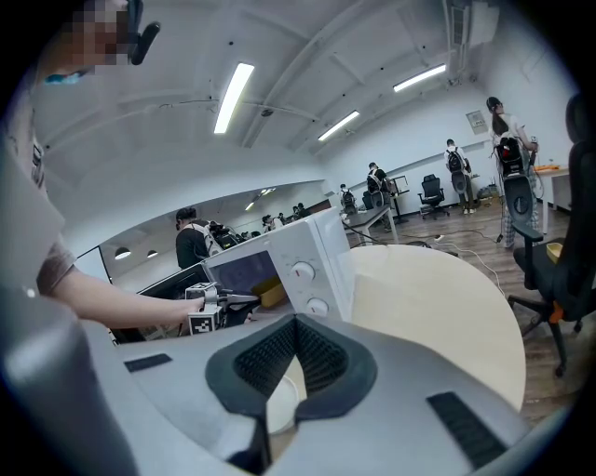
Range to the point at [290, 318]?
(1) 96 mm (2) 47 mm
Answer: (1)
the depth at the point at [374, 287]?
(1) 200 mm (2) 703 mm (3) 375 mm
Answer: (3)
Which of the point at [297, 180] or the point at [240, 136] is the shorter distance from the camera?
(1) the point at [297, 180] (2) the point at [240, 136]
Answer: (2)
